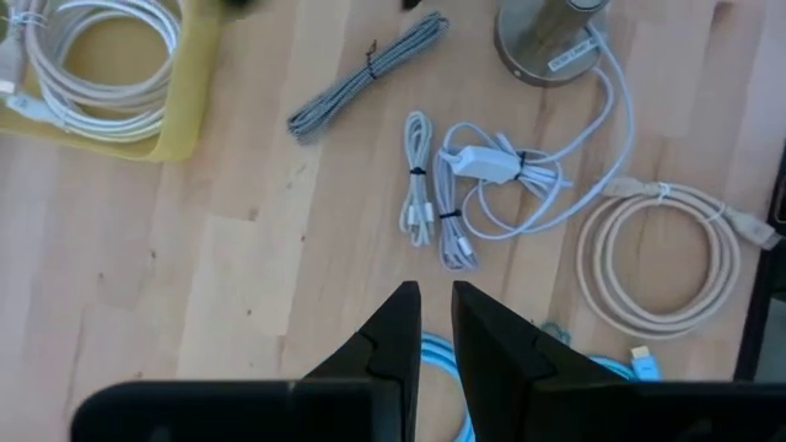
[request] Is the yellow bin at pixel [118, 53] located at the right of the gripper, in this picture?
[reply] No.
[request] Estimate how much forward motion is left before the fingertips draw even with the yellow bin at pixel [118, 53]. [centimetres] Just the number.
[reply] 28.6
